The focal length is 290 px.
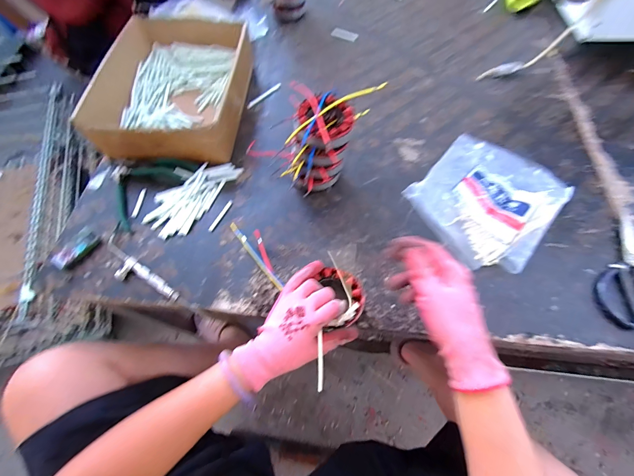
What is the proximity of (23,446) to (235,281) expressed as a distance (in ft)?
1.047

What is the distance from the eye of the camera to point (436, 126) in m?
0.582

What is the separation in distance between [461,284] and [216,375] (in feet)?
0.960

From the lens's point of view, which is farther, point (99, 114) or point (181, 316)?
point (181, 316)

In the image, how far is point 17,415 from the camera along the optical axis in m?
0.366

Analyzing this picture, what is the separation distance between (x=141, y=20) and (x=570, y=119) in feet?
2.919

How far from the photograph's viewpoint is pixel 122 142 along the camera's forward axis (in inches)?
19.85

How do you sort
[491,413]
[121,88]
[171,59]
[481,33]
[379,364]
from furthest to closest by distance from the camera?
[379,364]
[481,33]
[171,59]
[121,88]
[491,413]

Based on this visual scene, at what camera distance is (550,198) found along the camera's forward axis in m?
0.483

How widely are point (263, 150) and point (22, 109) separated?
3.881 ft

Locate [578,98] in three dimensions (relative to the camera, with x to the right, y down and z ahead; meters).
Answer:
(0.541, -0.288, 0.601)

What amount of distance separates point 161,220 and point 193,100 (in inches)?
11.48

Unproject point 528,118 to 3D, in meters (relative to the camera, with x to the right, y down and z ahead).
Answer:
(0.425, -0.240, 0.584)

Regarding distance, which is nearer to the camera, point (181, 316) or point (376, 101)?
point (376, 101)

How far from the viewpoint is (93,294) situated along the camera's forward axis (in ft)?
1.405

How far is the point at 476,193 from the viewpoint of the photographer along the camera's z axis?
46.9cm

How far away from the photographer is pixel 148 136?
18.53 inches

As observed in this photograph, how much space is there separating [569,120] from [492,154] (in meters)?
0.199

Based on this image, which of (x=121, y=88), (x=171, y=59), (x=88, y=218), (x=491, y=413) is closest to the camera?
(x=491, y=413)

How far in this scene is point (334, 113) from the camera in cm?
45.6

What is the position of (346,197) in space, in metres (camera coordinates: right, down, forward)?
(0.052, -0.071, 0.507)

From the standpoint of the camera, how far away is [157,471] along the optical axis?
0.306m

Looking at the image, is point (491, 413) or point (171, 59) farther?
point (171, 59)
